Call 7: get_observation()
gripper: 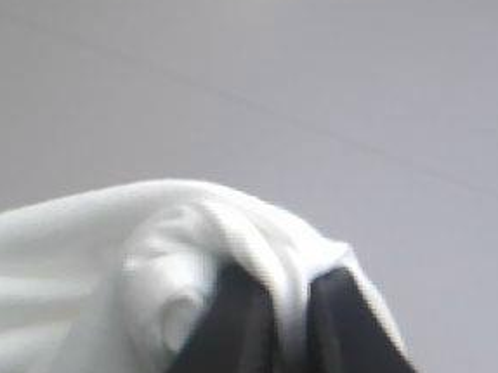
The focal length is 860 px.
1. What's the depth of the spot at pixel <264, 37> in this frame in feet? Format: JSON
{"answer_ft": 9.5}
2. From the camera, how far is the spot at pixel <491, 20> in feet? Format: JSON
{"answer_ft": 11.4}
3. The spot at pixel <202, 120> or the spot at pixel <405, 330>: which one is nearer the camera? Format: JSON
{"answer": "spot at pixel <405, 330>"}
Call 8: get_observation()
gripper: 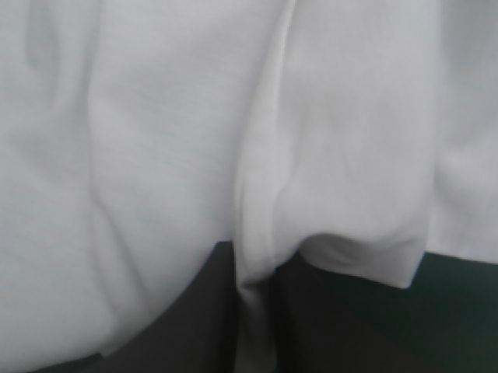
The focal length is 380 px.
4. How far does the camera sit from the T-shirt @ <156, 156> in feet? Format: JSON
{"answer_ft": 0.4}
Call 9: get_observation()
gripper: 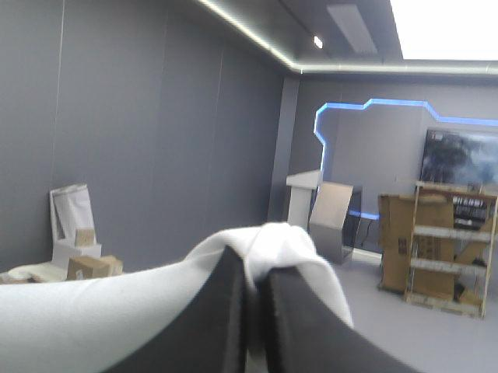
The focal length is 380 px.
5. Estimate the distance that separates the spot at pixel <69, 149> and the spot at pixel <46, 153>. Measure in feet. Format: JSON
{"answer_ft": 0.6}
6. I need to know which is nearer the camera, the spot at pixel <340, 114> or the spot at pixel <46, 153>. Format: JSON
{"answer": "spot at pixel <46, 153>"}
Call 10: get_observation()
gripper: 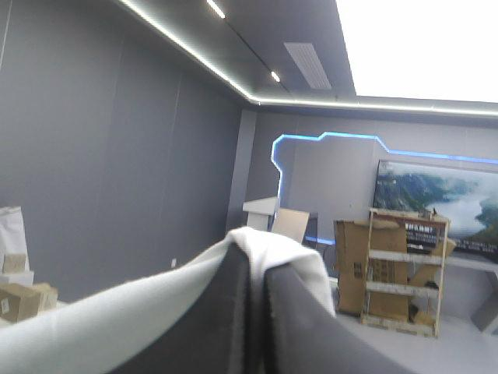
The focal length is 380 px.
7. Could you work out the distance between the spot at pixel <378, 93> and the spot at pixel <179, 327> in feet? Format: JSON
{"answer_ft": 15.6}
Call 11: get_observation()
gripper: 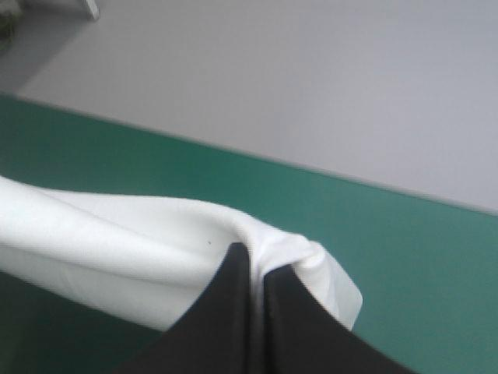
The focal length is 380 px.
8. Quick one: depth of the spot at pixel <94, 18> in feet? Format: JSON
{"answer_ft": 7.1}
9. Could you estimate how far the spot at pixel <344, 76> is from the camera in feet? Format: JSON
{"answer_ft": 5.6}
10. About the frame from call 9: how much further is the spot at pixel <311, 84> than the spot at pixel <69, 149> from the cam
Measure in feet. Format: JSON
{"answer_ft": 10.9}
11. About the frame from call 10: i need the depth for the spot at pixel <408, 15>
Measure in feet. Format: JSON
{"answer_ft": 8.4}
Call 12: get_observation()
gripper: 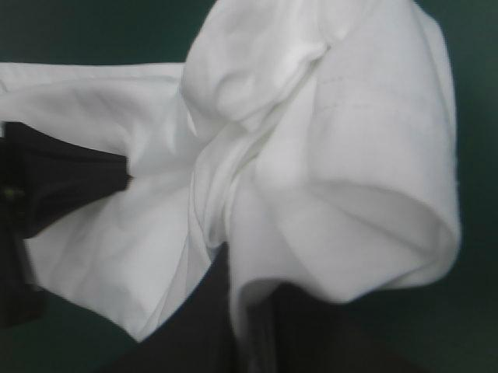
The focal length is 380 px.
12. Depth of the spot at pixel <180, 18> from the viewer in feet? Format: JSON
{"answer_ft": 0.8}
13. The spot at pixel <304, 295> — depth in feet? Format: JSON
{"answer_ft": 0.3}
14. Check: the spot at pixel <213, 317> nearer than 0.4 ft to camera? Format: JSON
{"answer": true}
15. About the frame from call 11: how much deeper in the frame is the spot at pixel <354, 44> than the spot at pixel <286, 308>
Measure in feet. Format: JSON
{"answer_ft": 5.7}
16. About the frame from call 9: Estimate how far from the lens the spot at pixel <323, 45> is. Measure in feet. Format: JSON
{"answer_ft": 14.8}
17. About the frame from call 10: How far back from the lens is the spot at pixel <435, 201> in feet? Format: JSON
{"answer_ft": 15.6}
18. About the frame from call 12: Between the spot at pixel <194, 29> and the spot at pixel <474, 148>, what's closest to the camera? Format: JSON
{"answer": "spot at pixel <474, 148>"}
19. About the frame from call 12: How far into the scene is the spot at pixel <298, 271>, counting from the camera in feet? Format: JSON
{"answer_ft": 0.3}
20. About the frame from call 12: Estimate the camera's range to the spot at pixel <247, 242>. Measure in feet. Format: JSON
{"answer_ft": 0.3}
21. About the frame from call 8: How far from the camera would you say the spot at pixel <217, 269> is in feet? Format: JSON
{"answer_ft": 0.3}
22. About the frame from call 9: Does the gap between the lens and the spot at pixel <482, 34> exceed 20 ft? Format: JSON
{"answer": false}
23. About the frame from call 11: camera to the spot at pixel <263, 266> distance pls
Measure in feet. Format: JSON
{"answer_ft": 0.3}
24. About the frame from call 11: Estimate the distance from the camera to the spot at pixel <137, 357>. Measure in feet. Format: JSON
{"answer_ft": 0.2}
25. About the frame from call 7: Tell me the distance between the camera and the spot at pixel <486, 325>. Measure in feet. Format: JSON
{"answer_ft": 6.7}
